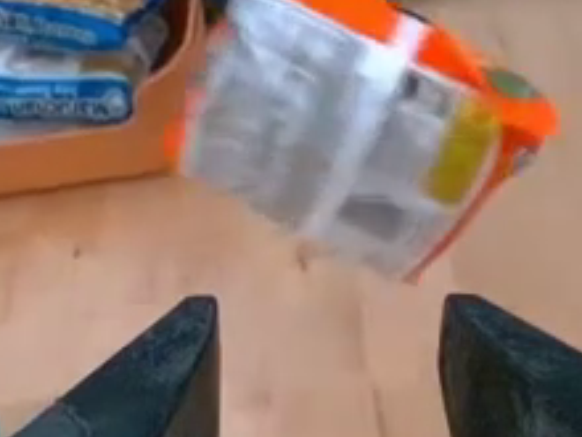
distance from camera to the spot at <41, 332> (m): 0.453
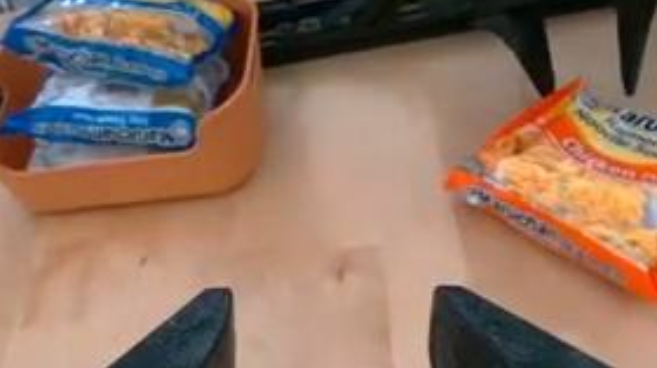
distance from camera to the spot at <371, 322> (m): 0.427
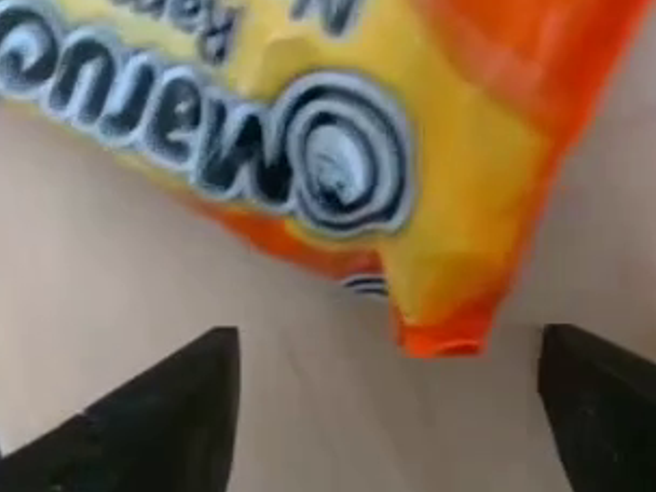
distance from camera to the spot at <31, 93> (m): 0.105
